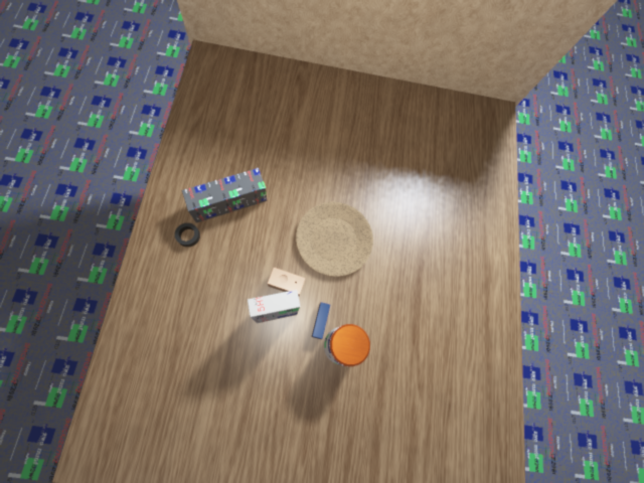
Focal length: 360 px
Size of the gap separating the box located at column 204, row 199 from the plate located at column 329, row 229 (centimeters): 9.1
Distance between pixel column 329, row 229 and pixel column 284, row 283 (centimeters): 16.6
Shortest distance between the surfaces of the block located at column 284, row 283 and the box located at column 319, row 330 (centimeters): 4.6
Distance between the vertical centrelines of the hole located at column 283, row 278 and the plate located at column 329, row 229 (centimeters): 14.8
